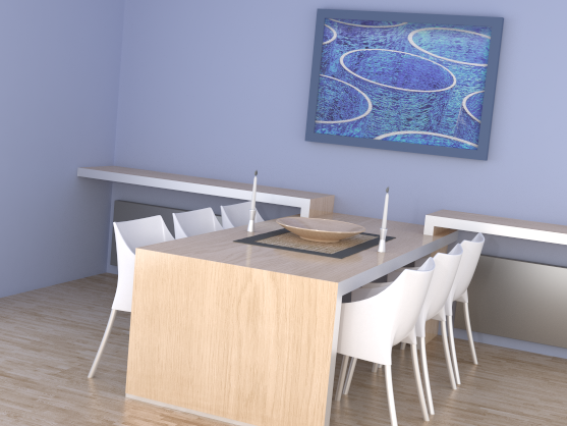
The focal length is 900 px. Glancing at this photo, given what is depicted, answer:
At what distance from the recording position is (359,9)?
20.0ft

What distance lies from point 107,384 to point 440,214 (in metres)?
2.37

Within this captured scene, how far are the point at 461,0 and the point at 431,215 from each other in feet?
4.70

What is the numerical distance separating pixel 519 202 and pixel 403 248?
4.02 ft

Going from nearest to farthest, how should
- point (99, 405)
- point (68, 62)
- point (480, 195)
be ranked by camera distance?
1. point (99, 405)
2. point (480, 195)
3. point (68, 62)

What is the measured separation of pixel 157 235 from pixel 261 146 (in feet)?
6.04

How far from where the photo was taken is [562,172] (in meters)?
5.66

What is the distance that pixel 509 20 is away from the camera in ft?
18.8

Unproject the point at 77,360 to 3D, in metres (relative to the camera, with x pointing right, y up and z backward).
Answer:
(-1.09, -0.78, -4.77)

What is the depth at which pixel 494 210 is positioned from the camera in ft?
19.2

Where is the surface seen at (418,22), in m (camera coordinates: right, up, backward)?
(0.88, 1.23, -5.87)

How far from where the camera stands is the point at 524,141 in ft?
18.8

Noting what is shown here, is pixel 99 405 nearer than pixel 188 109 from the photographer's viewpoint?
Yes

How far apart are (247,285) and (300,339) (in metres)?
0.33

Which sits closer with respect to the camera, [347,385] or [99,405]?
[99,405]

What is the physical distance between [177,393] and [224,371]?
0.27 metres

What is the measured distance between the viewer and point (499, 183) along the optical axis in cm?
582

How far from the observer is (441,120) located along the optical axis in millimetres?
5865

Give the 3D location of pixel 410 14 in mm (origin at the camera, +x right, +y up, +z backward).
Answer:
(830, 1291, -5889)

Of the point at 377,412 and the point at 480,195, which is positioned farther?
the point at 480,195

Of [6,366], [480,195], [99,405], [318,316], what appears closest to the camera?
[318,316]

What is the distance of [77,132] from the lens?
6.49 meters

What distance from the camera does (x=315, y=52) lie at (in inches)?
243
